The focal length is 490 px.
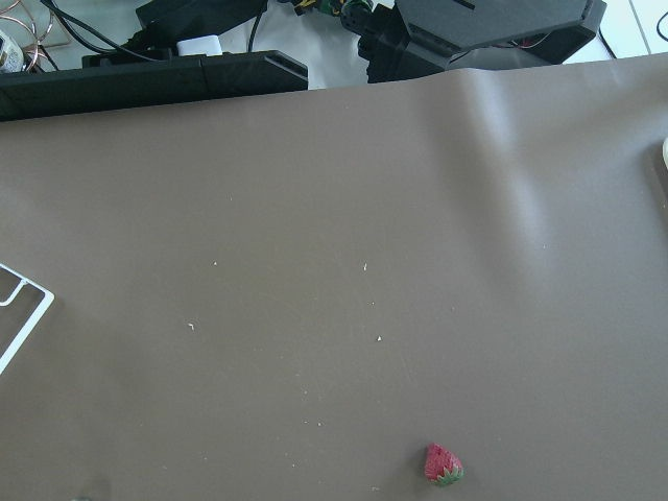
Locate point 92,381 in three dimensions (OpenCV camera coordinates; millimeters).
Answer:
(-217, 115, 434)

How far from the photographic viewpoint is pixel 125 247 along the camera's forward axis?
465 millimetres

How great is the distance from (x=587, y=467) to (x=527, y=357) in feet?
0.37

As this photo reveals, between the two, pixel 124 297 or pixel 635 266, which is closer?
pixel 124 297

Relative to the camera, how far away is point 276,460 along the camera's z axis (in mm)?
433

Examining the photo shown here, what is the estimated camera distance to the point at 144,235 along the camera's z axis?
470mm

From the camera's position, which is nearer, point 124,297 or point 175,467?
point 175,467

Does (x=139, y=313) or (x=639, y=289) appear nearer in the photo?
(x=139, y=313)

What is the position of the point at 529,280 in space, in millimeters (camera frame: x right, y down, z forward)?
(200, 28, 498)

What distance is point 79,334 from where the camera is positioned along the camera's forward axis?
1.451 ft

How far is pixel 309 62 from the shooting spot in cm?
65.2

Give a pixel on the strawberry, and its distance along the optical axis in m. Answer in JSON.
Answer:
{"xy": [443, 464], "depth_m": 0.423}

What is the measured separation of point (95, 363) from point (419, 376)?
0.977 feet

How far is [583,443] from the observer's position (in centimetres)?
46.4

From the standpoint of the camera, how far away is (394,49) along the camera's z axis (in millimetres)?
558

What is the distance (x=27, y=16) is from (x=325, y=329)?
1.719ft

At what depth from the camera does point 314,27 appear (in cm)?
66.6

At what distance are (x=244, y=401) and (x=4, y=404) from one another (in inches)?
8.17
